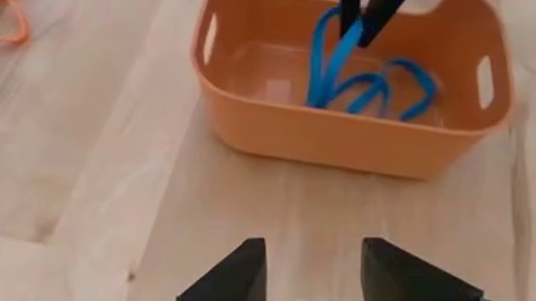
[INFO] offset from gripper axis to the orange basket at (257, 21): Left by 1 inch and up by 2 inches
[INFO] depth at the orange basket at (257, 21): 11 inches
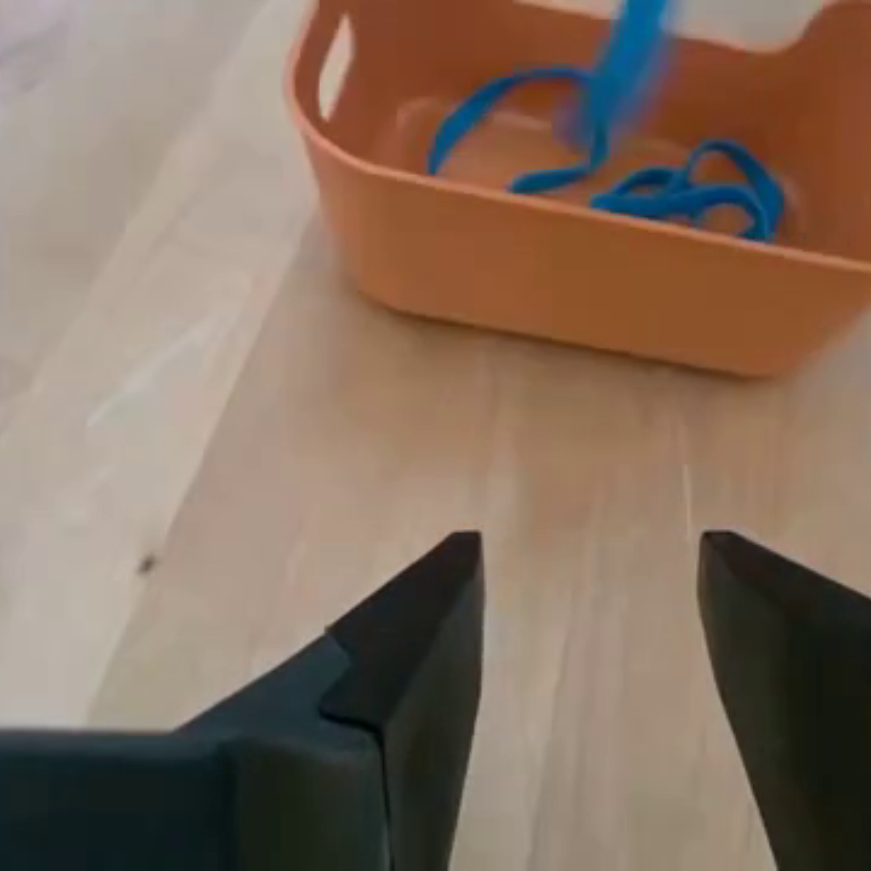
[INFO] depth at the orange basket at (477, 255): 7 inches
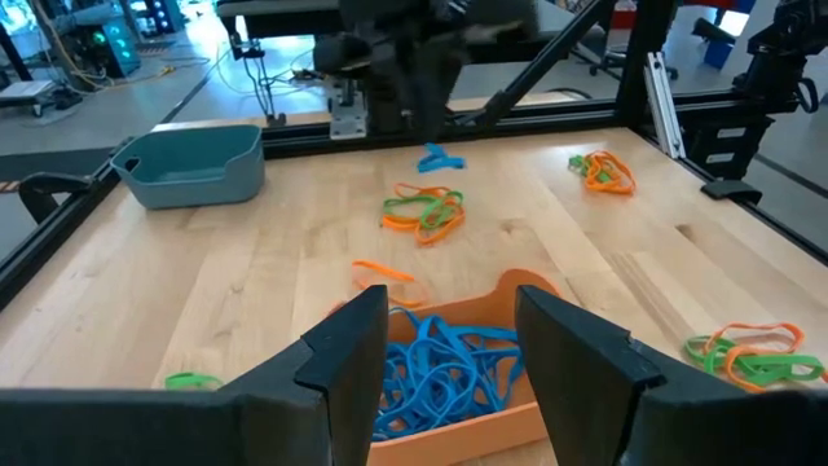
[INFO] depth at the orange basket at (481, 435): 8 inches
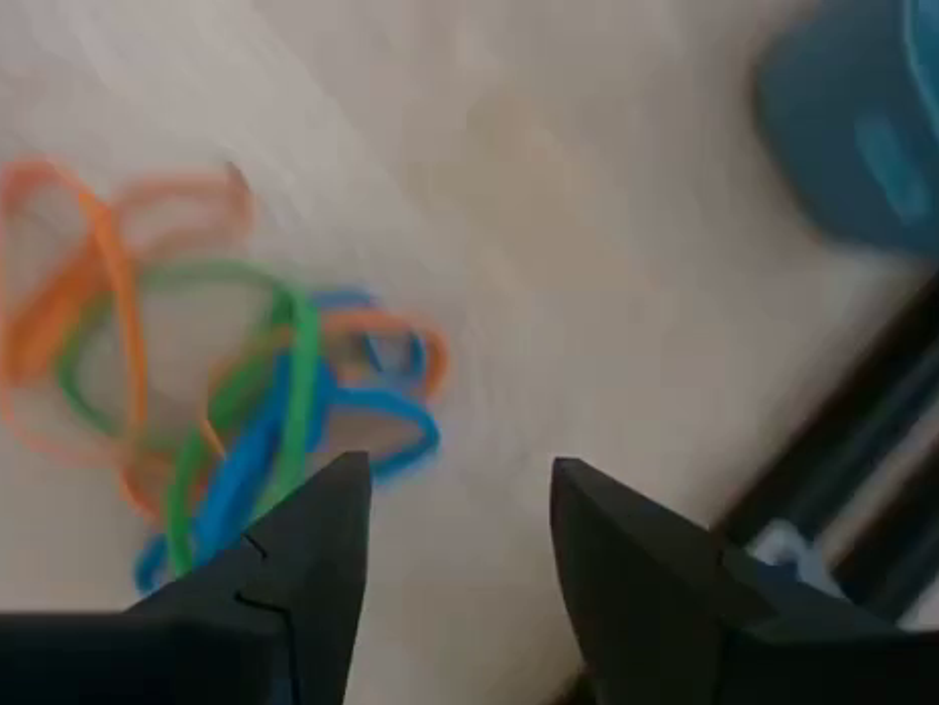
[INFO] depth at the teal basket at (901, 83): 7 inches
